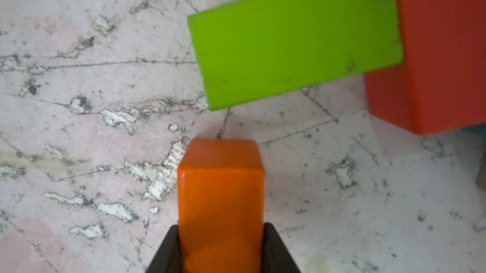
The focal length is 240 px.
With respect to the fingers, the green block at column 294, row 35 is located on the right.
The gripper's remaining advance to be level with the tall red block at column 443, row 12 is 0.9 cm.
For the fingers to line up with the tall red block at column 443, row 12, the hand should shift 6.3 cm right.
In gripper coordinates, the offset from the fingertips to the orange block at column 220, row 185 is 0.0 cm right, 2.8 cm up and 0.2 cm back.
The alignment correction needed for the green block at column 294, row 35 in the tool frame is 2.2 cm right and 7.2 cm up.
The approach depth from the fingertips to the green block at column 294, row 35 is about 1.1 cm.
